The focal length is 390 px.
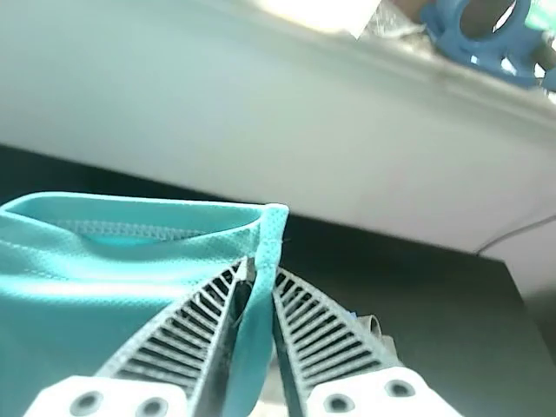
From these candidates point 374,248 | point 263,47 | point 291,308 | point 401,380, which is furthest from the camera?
point 374,248

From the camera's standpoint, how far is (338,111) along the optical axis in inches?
18.03

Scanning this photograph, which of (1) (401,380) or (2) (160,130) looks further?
(2) (160,130)

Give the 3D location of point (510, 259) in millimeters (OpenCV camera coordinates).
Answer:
(389, 92, 654)

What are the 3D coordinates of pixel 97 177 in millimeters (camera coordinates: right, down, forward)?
(-226, -33, 506)

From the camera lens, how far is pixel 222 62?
0.419 m

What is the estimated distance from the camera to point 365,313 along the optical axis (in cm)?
46.9

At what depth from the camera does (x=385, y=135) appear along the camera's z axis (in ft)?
1.585

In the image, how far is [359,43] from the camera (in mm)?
398

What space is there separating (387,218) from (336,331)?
1.678ft

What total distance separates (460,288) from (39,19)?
600mm

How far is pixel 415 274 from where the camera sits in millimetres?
540

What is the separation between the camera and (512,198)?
560mm

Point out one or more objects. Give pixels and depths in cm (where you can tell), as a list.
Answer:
- teal shirt (131, 252)
- pale wall (173, 103): 45.6 cm

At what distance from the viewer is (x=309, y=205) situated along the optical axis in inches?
22.42

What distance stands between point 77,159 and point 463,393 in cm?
54.6

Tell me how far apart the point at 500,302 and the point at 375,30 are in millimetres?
409

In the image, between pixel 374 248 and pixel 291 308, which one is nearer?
pixel 291 308
